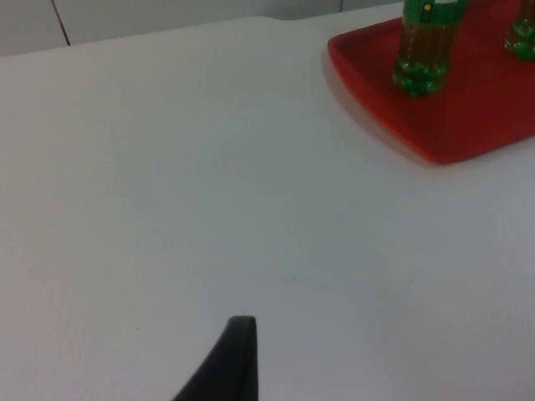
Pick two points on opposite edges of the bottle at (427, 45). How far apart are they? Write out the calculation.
True size ≈ 5.5 cm
Edge pixels: (400, 41), (451, 50)
Size in the image = √((451 - 400)² + (50 - 41)²) = 52 px
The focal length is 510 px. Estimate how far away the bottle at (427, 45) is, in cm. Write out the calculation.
Depth = focal length · true size / size in the image = 510 · 5.5 / 52 = 53.9 cm
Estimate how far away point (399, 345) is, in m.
0.414
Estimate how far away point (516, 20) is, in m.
0.651
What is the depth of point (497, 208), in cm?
50.6
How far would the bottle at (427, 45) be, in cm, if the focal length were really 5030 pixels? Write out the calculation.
Depth = focal length · true size / size in the image = 5030 · 5.5 / 52 = 532.0 cm
